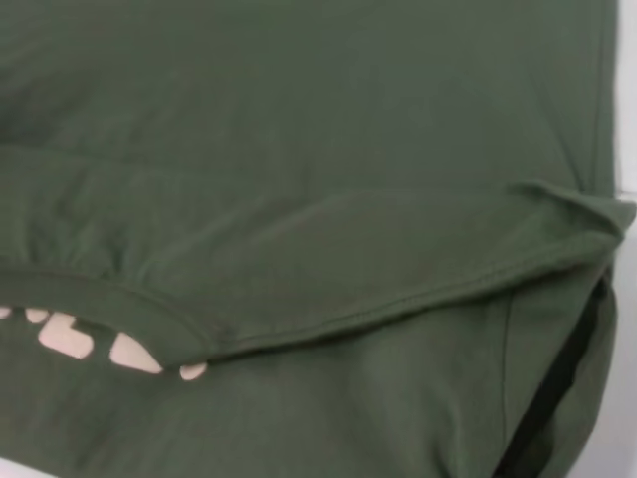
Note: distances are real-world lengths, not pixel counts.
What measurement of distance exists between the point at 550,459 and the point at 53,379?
22.6 cm

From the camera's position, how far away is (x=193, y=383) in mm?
278

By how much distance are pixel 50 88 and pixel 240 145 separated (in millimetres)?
179

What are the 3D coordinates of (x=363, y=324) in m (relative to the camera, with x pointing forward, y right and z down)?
(0.277, 0.018, 0.038)

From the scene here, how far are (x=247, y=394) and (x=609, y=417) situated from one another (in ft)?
0.492

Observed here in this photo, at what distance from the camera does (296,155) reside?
0.361 m

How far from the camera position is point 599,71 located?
1.177 ft

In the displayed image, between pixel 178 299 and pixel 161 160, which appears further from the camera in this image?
pixel 161 160

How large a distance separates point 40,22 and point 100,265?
0.990 ft

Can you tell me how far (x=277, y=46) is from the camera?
43.4 centimetres

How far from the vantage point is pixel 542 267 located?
27.3 centimetres

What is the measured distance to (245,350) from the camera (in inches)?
11.06

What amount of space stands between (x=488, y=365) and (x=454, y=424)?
3.1 cm

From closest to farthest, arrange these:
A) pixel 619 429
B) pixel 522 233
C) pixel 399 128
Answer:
pixel 619 429 < pixel 522 233 < pixel 399 128

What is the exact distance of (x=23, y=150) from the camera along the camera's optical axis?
0.411m

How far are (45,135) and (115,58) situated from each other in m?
0.088

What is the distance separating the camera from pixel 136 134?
1.317 ft

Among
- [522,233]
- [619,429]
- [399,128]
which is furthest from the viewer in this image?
[399,128]

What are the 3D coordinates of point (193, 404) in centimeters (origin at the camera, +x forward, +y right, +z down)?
(27.1, -5.9, 7.3)

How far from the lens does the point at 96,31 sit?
1.619 feet

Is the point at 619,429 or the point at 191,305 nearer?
the point at 619,429

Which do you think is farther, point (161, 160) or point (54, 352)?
point (161, 160)

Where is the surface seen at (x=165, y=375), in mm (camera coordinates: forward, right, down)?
(283, -74, 63)
